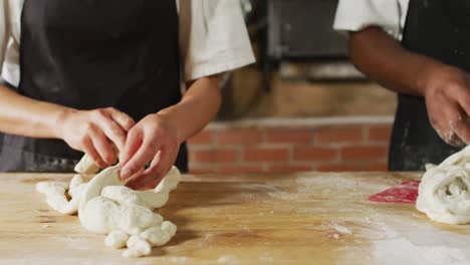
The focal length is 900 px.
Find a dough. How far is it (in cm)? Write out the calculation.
Pixel: (115, 207)
Edge pixels: (38, 183), (176, 228)
Size in the image = sqrt((176 - 38)^2 + (228 - 183)^2) = 145 px
True size: about 23.0 cm
Distance = focal length * true size / size in the image = 900 * 23.0 / 145 = 142.8 cm
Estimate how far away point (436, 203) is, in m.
1.49
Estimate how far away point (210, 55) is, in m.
1.82
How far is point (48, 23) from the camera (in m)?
1.76
